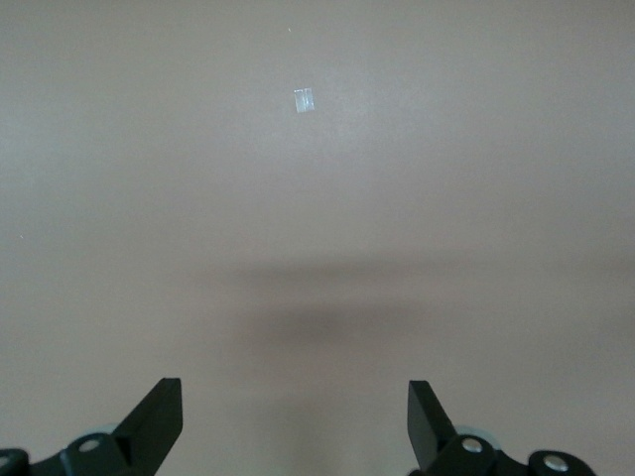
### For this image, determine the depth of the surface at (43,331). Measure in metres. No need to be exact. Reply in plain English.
The depth of the surface at (43,331) is 0.61 m.

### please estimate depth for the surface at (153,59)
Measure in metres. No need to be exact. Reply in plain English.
The camera is separated from the surface at (153,59) by 0.52 m.

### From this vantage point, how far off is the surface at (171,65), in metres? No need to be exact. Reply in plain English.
From the viewpoint of this photo, the surface at (171,65) is 0.52 m away.

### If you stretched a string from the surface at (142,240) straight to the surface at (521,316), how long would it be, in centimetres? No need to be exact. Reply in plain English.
As the crow flies, the surface at (142,240) to the surface at (521,316) is 58 cm.

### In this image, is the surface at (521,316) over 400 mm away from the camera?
yes

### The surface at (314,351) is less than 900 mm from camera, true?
yes

